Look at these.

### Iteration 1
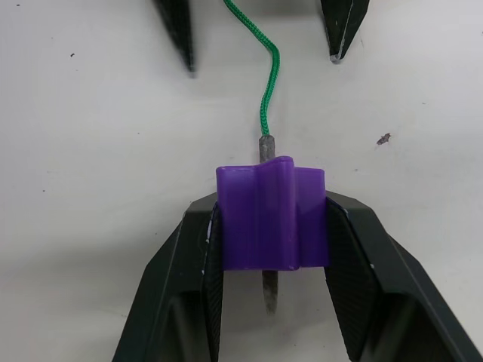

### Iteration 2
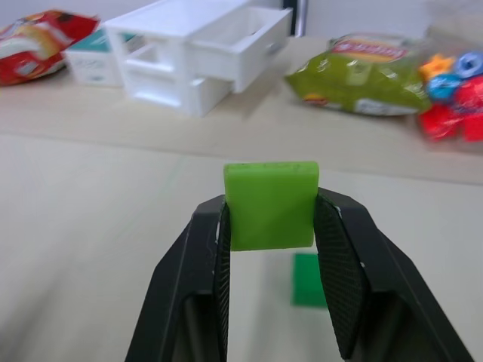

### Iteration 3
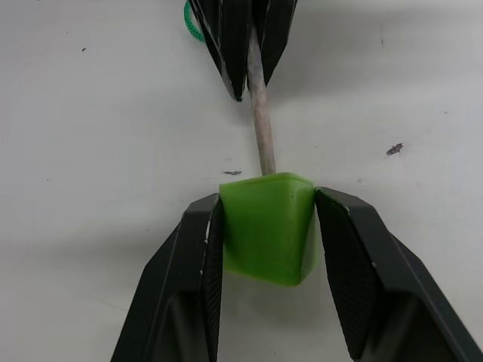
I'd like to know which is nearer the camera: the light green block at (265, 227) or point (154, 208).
the light green block at (265, 227)
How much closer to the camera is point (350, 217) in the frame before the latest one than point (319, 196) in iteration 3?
2.1 centimeters
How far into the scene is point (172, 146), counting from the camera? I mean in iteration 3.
11.0 centimeters
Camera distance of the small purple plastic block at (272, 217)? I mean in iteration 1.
7.9 centimeters
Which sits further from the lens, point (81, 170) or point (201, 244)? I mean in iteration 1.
point (81, 170)
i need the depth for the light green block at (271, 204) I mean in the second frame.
9.2 centimeters
